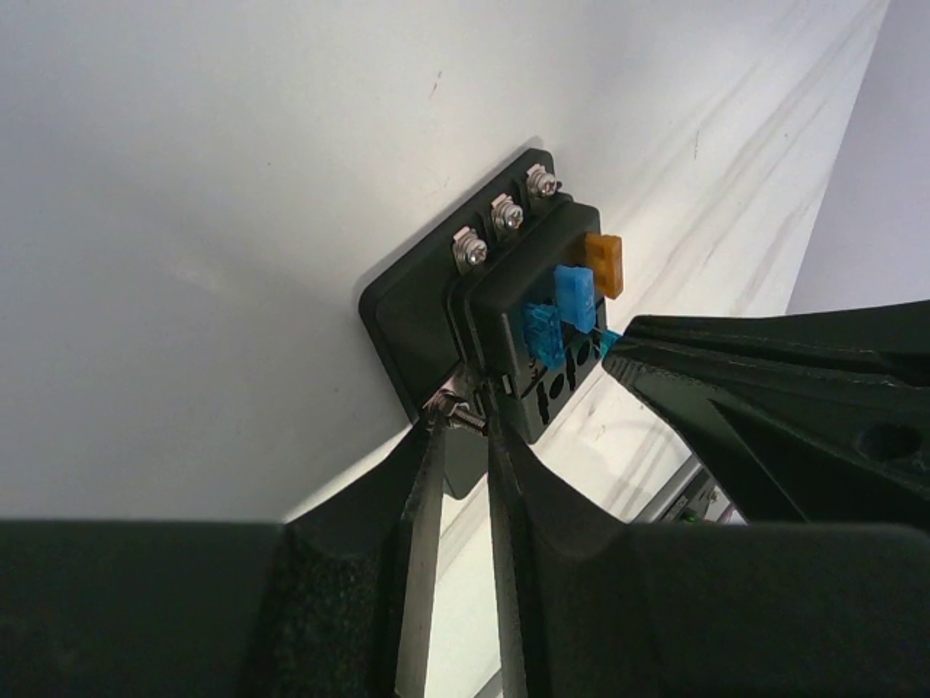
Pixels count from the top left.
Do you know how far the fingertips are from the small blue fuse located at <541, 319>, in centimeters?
approx. 3.8 cm
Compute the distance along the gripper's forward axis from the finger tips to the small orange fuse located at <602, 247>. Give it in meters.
approx. 0.037 m
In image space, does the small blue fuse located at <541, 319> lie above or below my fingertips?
above
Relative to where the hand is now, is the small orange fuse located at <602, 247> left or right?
right
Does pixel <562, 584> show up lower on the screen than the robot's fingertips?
yes
